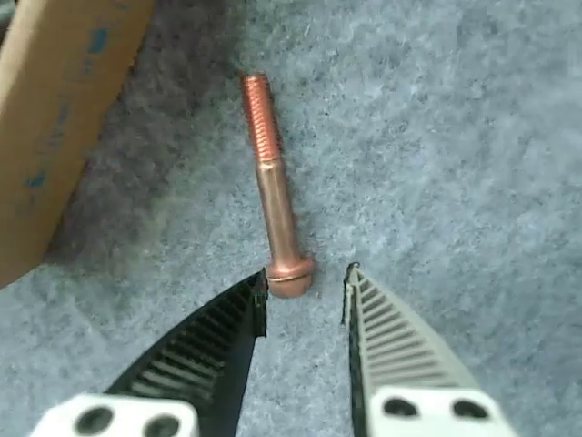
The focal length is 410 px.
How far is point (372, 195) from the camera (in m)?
0.143
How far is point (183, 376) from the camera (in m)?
0.087
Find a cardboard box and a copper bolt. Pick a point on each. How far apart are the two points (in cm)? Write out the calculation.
Cardboard box: pixel (54, 127), depth ≈ 11.6 cm
Copper bolt: pixel (271, 187), depth ≈ 13.6 cm
Gap in the image plane ≈ 6.2 cm
Depth gap = 13.6 − 11.6 = 2.0 cm
Distance = √(gap in the image plane² + depth gap²) = √(6.2² + 2.0²) = 6.5 cm
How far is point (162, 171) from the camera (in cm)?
14.7
